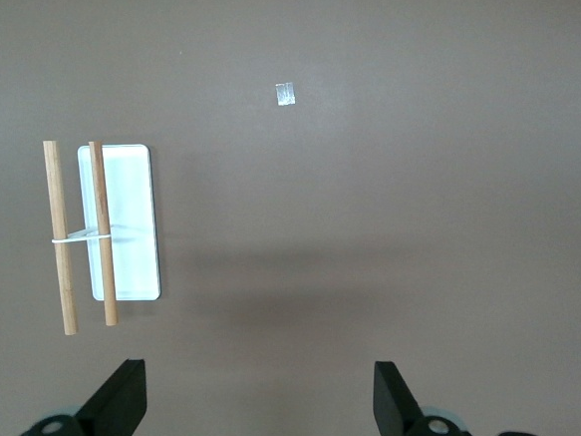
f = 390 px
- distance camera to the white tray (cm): 59.0
